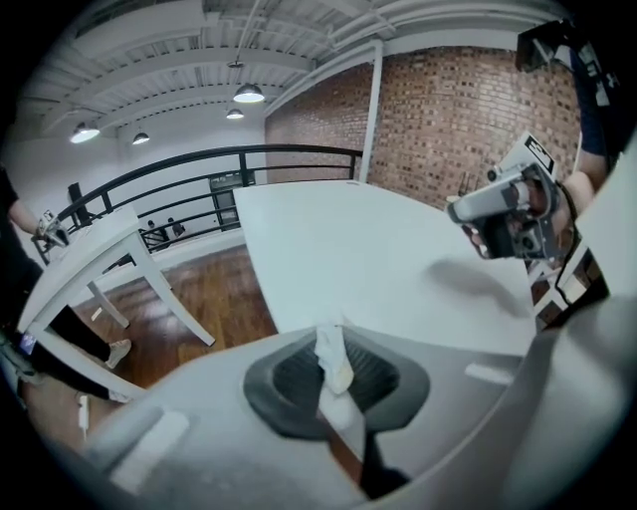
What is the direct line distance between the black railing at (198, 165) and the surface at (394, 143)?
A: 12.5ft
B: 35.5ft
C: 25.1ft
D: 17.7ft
D
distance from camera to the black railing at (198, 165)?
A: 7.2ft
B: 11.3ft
B
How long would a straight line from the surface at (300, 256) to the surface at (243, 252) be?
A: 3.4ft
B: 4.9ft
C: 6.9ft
B
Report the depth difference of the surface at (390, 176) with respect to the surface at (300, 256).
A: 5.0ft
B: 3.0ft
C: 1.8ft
A
